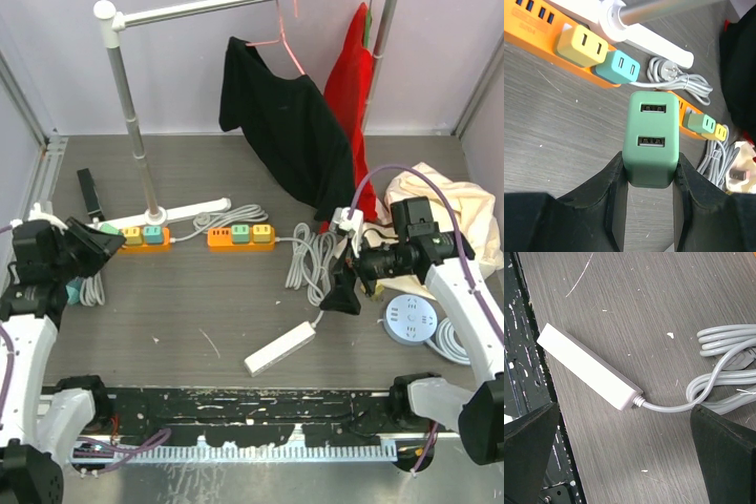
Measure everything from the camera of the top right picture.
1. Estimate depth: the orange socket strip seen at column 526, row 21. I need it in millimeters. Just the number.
223
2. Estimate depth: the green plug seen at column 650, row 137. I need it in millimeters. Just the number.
105
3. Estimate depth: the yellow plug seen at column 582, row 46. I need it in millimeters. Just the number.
222
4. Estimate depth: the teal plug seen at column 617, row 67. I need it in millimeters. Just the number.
252
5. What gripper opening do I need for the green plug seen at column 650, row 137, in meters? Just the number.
0.024
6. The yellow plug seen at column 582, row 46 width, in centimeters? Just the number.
5.2
